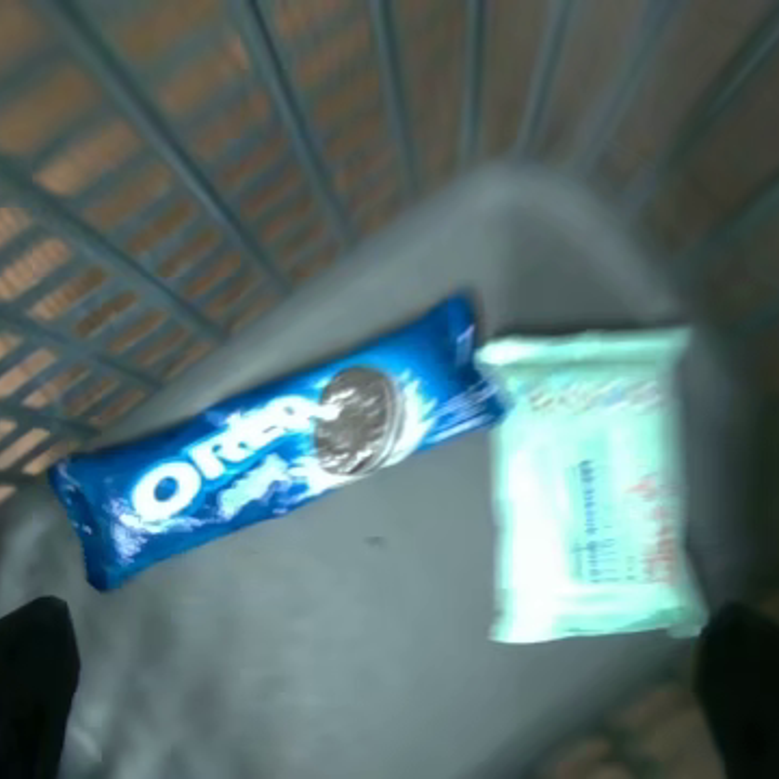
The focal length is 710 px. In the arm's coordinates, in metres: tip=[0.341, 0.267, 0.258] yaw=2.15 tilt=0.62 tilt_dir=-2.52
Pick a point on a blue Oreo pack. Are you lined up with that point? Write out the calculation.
Blue Oreo pack: pixel (169, 490)
Where the gripper would land, going straight down: (397, 547)
Offset right in the picture ≈ -0.099 m
Offset up in the picture ≈ 0.025 m
Picture right, in the arm's axes = (cos(yaw), sin(yaw)) = (cos(2.15), sin(2.15)) = (-0.547, 0.837)
Picture up, in the arm's axes = (-sin(yaw), cos(yaw)) = (-0.837, -0.547)
Move = offset right × picture right + offset up × picture up = -0.099 × (-0.547, 0.837) + 0.025 × (-0.837, -0.547) = (0.033, -0.097) m
Target = tip + move = (0.341, 0.267) + (0.033, -0.097) = (0.374, 0.170) m
Length of the move = √(0.033² + (-0.097)²) = 0.102 m
Lined up (within 0.02 m)? 0.102 ≥ 0.02, so no
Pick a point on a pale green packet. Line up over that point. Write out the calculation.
Pale green packet: pixel (598, 576)
Where the gripper would land, going straight down: (397, 547)
Offset right in the picture ≈ 0.082 m
Offset up in the picture ≈ -0.010 m
Picture right, in the arm's axes = (cos(yaw), sin(yaw)) = (cos(2.15), sin(2.15)) = (-0.547, 0.837)
Picture up, in the arm's axes = (-sin(yaw), cos(yaw)) = (-0.837, -0.547)
Move = offset right × picture right + offset up × picture up = 0.082 × (-0.547, 0.837) + (-0.010) × (-0.837, -0.547) = (-0.036, 0.074) m
Target = tip + move = (0.341, 0.267) + (-0.036, 0.074) = (0.305, 0.341) m
Length of the move = √((-0.036)² + 0.074²) = 0.082 m
Lined up before the move (within 0.02 m)? 0.082 ≥ 0.02, so no
